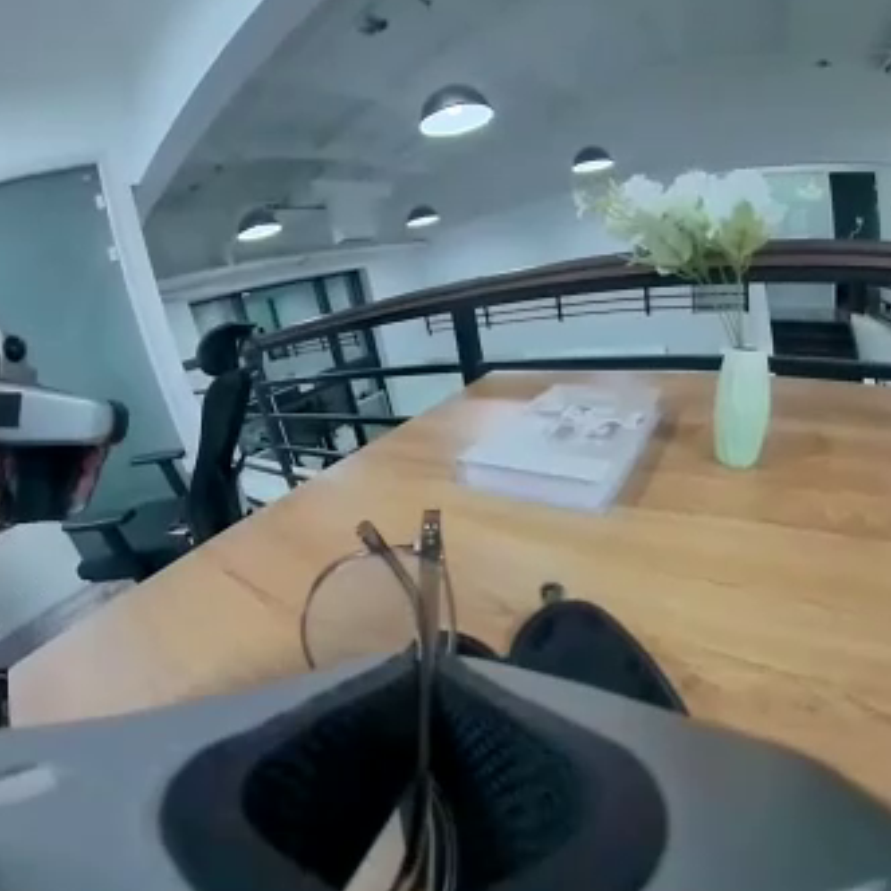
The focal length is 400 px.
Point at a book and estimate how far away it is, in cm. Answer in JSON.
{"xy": [570, 452], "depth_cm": 42.3}
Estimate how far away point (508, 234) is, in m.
5.497
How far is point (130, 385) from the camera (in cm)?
213.9
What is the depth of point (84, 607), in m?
1.893
